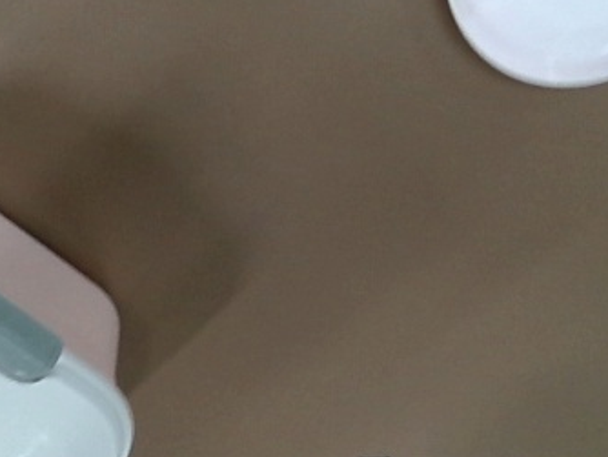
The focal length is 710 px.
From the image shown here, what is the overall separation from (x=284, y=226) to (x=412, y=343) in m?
0.155

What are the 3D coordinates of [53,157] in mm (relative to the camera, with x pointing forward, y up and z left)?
(505, 53, 187)

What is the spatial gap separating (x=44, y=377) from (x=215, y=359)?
0.697 feet

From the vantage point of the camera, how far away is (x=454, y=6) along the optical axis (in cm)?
46.9

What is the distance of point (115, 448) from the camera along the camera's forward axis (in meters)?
0.437

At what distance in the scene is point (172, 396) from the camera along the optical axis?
2.023ft

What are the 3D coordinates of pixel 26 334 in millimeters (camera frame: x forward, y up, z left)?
(397, -62, 163)

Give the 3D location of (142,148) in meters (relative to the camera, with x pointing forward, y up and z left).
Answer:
(0.510, 0.059, 0.119)

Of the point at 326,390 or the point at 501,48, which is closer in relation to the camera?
the point at 501,48

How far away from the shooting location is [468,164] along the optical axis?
542 mm

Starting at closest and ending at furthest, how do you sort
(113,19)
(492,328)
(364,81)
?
(113,19), (364,81), (492,328)

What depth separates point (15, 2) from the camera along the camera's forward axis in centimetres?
45.2

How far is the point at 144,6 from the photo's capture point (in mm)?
464

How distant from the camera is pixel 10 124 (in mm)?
490

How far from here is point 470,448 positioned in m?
0.671

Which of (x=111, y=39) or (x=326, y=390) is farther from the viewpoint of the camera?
(x=326, y=390)

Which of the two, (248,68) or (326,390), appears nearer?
(248,68)

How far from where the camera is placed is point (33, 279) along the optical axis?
1.527ft

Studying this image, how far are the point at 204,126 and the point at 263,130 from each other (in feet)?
0.139

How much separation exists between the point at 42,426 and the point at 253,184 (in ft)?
0.750

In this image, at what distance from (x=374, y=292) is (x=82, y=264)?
9.30 inches

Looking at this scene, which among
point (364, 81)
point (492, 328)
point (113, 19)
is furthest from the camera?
point (492, 328)

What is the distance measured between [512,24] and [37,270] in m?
0.369
